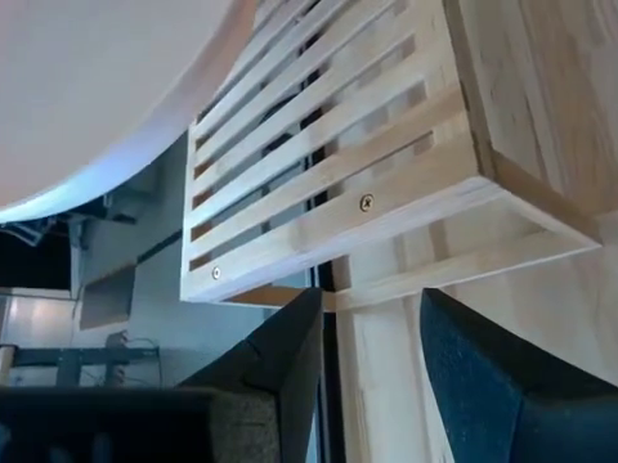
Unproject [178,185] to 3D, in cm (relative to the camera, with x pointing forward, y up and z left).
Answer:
(316.1, 33.8, 96.0)

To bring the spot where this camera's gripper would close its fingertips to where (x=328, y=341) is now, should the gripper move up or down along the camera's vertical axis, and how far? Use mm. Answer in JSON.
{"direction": "down", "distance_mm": 92}

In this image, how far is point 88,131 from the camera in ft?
0.53

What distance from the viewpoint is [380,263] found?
15.77 inches

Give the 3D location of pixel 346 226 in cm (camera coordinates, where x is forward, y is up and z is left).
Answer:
(20.0, 0.2, -1.9)

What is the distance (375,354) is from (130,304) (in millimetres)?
3396

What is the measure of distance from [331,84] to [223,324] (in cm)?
217.8

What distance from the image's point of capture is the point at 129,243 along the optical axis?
3730 millimetres

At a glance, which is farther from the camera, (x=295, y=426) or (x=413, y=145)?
(x=413, y=145)

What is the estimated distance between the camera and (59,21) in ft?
0.66

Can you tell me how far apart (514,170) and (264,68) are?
18.8 cm

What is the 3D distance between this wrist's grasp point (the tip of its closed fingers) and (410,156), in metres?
0.09

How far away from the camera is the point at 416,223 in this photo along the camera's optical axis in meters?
0.19

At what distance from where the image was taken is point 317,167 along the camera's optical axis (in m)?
0.23

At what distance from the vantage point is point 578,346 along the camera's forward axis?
0.840 ft

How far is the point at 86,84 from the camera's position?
0.574ft

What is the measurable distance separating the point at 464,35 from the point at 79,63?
0.548 ft

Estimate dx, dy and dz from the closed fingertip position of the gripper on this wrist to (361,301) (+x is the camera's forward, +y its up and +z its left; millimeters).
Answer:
(295, -48, -33)

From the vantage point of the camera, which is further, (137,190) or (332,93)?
(137,190)

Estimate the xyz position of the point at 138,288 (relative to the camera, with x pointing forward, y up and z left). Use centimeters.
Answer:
(334.5, -44.9, 132.5)

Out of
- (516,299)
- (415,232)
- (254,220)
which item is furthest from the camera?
(415,232)

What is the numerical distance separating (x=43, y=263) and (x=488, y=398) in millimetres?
4867

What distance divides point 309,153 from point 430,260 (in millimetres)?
173

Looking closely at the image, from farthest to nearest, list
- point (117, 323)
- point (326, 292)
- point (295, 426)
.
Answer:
point (117, 323) > point (326, 292) > point (295, 426)

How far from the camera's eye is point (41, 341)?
4.20 m

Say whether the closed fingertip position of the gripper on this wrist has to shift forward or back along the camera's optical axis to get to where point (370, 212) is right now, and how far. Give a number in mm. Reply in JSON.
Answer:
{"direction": "forward", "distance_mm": 82}
